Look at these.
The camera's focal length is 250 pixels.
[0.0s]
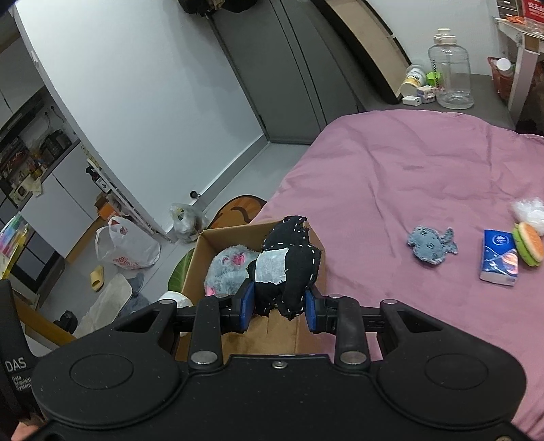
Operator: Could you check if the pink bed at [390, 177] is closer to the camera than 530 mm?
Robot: yes
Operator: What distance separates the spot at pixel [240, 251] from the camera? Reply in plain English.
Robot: 331 mm or so.
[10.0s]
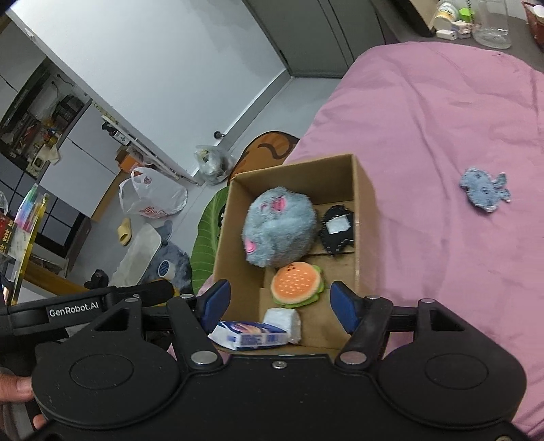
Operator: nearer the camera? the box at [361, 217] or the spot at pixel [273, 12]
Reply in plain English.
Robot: It's the box at [361, 217].
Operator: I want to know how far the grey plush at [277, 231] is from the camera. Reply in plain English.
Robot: Approximately 262 mm.
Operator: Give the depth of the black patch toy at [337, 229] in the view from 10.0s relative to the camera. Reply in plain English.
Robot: Around 283 mm.
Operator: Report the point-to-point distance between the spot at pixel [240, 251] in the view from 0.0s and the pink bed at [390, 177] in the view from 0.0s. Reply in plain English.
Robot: approx 273 mm
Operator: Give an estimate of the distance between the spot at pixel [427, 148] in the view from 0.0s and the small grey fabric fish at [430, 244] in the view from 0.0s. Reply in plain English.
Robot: approx 222 mm
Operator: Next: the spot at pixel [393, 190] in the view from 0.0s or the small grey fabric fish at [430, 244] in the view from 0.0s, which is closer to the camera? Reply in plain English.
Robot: Should be the small grey fabric fish at [430, 244] in the view from 0.0s.
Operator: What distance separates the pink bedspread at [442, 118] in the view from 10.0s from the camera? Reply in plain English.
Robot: 298 mm or so.
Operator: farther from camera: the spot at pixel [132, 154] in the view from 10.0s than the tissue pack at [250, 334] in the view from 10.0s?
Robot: yes
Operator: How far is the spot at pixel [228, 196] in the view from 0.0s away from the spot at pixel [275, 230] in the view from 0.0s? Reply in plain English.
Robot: Estimated: 1298 mm.
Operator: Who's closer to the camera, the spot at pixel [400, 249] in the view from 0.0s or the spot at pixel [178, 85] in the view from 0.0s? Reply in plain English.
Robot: The spot at pixel [400, 249] in the view from 0.0s is the nearer one.
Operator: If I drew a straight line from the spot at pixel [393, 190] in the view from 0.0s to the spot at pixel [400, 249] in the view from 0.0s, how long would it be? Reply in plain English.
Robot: The distance is about 115 mm.
